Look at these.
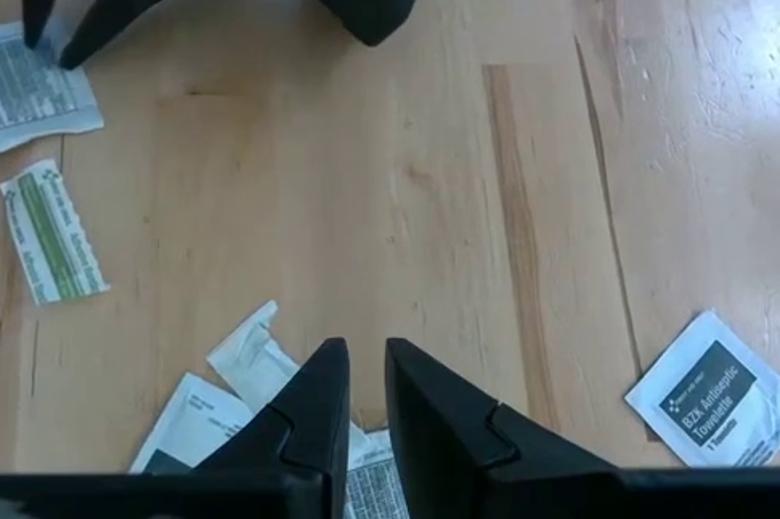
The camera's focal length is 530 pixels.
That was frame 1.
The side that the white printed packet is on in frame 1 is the right.
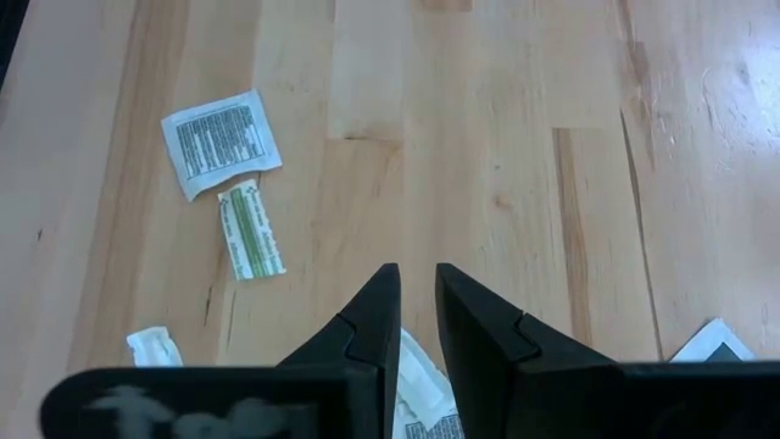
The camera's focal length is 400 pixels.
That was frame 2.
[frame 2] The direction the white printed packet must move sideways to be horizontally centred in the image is right.
